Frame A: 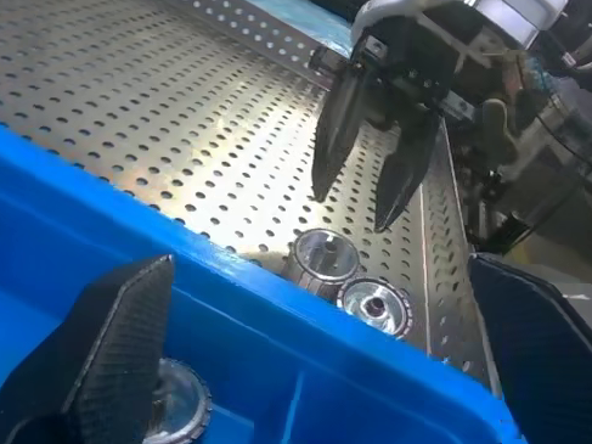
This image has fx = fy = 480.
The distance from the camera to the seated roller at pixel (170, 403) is 13.4 cm.
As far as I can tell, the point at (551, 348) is 7.5 cm from the camera.
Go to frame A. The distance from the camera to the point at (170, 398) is 13.4 cm.
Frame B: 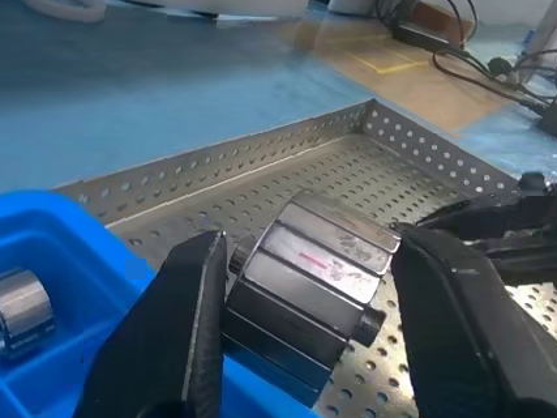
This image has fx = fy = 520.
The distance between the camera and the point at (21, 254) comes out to 20.8 cm.
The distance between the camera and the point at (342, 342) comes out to 8.5 cm.
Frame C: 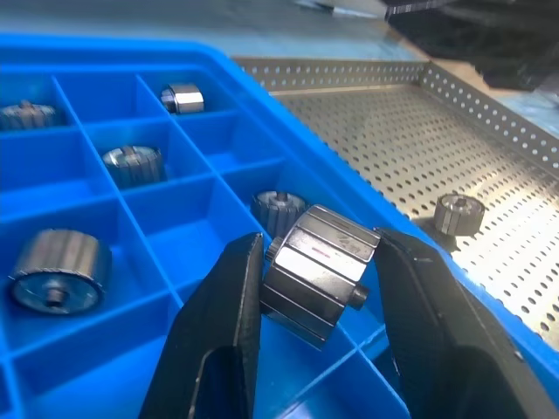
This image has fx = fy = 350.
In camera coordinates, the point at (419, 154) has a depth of 37.0 cm.
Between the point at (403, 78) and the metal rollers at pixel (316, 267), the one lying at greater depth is the point at (403, 78).
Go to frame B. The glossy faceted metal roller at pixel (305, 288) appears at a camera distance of 8.6 cm.
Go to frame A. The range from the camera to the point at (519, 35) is 19.3 cm.
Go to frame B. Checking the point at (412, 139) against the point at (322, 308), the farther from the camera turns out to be the point at (412, 139).
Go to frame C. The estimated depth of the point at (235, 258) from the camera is 8.1 cm.
